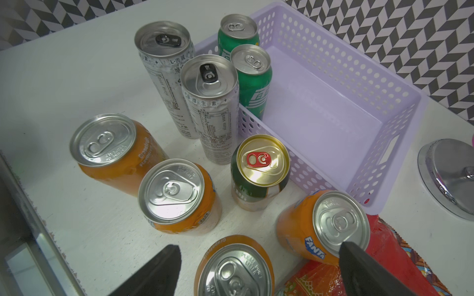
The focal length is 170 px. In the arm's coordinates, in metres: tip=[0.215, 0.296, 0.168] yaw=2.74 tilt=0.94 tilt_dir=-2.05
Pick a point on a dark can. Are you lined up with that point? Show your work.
Dark can: at (259, 174)
Going straight down, the gripper lands at: (237, 246)
Error right in the picture ≈ 0.012 m
Error up in the picture ≈ 0.058 m
Picture right, in the arm's axes = (cos(yaw), sin(yaw)) = (cos(2.74), sin(2.74)) = (-0.920, 0.391)
Picture up, in the arm's axes = (-sin(yaw), cos(yaw)) = (-0.391, -0.920)
Move = error right · picture right + error up · picture up = 0.012 · (-0.920, 0.391) + 0.058 · (-0.391, -0.920) = (-0.034, -0.049) m
Target = tip + move = (0.215, 0.296) + (-0.034, -0.049) = (0.181, 0.247) m
Length of the move = √((-0.034)² + (-0.049)²) = 0.060 m
Lined up (within 0.02 m)? 0.060 ≥ 0.02, so no
